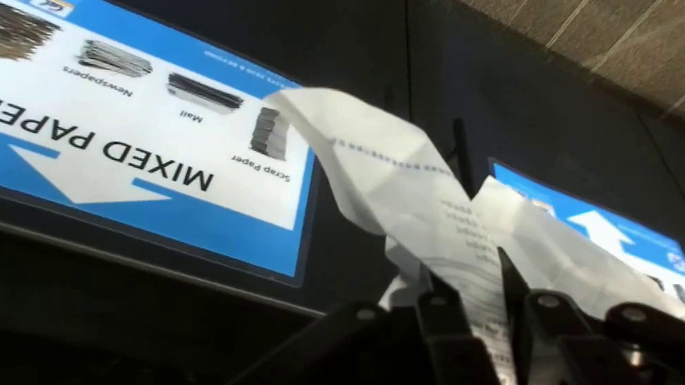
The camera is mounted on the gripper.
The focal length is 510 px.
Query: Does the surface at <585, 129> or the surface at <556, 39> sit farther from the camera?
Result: The surface at <556, 39>
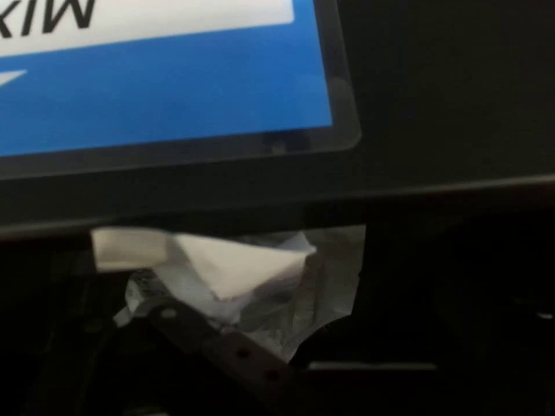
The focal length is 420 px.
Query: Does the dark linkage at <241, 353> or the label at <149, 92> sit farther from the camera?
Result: The label
